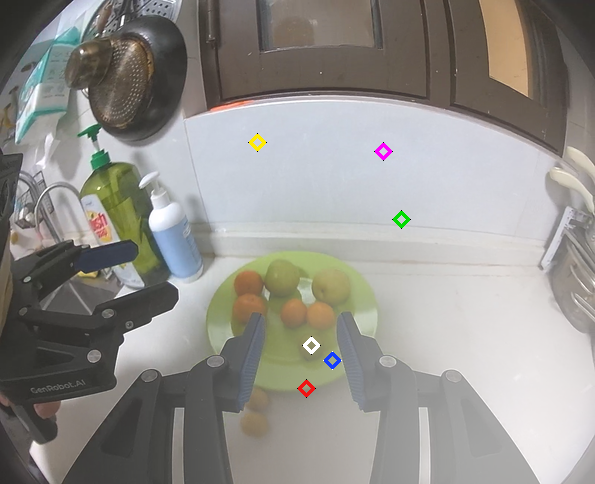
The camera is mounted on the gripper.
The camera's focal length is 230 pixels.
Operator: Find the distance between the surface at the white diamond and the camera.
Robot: approximately 0.231 meters
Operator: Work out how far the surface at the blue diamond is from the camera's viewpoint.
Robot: approximately 0.228 meters
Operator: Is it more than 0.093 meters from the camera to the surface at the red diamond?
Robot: yes
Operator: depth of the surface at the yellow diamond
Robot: approximately 0.287 meters
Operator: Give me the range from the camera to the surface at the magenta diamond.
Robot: approximately 0.272 meters
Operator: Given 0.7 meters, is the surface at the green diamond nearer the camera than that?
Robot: yes
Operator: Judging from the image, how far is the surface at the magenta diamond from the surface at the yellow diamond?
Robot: approximately 0.174 meters
